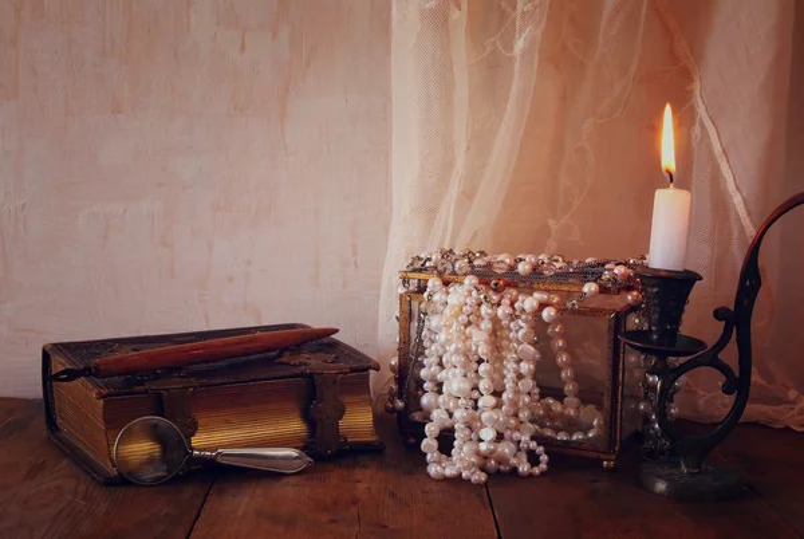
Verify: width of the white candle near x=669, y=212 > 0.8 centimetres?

yes

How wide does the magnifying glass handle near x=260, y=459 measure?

1.1 centimetres

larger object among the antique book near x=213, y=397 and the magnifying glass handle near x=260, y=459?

the antique book

